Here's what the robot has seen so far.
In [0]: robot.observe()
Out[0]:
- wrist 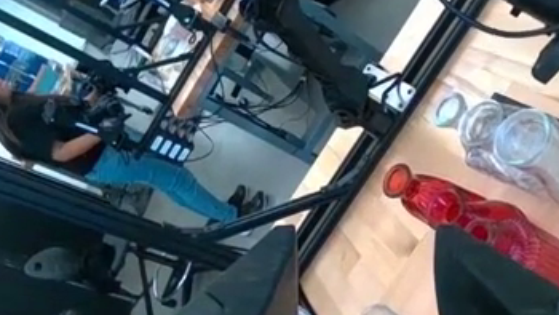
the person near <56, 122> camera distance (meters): 2.4
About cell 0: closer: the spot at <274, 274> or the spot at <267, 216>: spot at <274, 274>
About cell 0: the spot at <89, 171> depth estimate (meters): 2.4
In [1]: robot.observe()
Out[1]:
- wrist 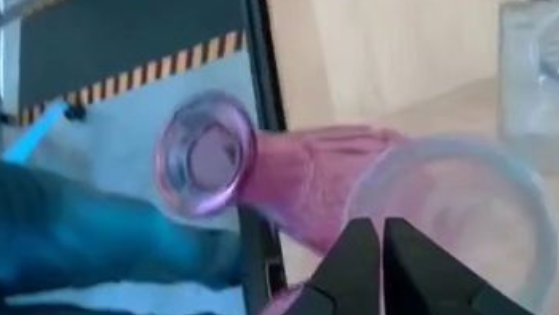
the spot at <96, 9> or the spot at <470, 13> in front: spot at <470, 13>
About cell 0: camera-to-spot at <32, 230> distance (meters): 2.9
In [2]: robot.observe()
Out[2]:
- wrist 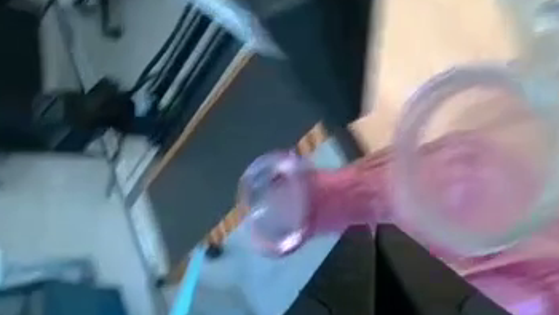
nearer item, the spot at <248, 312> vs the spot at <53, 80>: spot at <248, 312>
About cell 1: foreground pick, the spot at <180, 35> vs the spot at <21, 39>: spot at <180, 35>
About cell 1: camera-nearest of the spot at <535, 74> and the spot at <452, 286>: spot at <452, 286>
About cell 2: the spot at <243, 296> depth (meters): 1.9
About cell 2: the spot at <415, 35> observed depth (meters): 0.5
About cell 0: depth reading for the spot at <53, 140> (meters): 2.4
